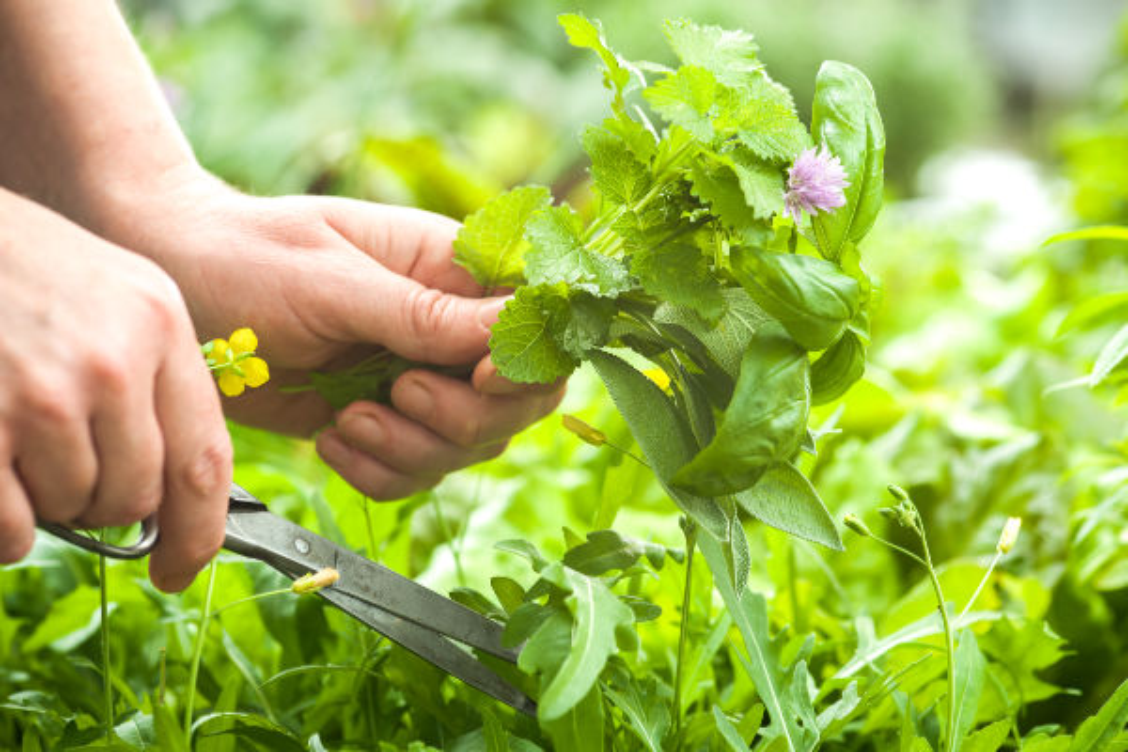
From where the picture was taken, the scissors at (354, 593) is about 56 cm away.
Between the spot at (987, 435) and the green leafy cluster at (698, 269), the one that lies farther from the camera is the spot at (987, 435).
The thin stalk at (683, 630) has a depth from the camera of 57 cm.
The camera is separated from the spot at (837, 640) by 67 cm.
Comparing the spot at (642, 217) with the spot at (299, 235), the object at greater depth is the spot at (299, 235).
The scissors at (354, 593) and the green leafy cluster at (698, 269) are 16 cm apart.
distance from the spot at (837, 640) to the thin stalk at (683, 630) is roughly 12 cm
